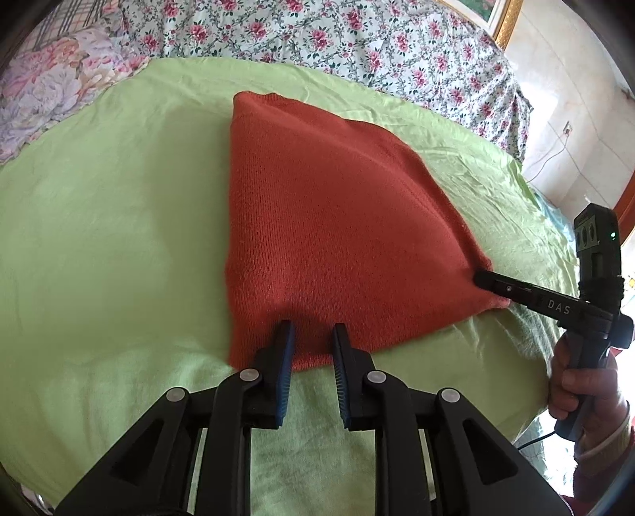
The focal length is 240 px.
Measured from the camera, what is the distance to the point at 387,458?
4.3 cm

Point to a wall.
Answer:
(574, 99)

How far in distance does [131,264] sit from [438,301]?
0.22m

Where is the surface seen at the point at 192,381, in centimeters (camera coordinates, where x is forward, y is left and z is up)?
(10.0, 6.1, -5.8)

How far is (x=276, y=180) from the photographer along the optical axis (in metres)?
0.17

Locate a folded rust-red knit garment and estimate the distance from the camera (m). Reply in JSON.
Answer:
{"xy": [338, 222], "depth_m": 0.165}

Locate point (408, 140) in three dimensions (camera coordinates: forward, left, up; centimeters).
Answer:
(42.5, -19.2, 25.4)

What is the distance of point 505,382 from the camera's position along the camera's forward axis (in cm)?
14.7

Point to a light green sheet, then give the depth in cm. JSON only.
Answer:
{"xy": [111, 222], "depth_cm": 14.1}

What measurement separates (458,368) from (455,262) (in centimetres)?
9.1

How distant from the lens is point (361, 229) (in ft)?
0.55

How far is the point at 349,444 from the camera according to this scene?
10.1cm

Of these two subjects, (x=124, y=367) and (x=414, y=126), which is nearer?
(x=124, y=367)

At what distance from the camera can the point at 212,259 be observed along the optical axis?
0.15 meters

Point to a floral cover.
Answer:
[356, 43]

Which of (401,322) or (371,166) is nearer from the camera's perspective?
(401,322)

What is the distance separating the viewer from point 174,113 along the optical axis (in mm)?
262

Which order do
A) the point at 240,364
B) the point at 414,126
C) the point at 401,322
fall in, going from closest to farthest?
the point at 240,364, the point at 401,322, the point at 414,126

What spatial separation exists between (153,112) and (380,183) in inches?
13.47

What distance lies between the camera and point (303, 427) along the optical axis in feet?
0.33

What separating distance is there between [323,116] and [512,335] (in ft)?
1.12
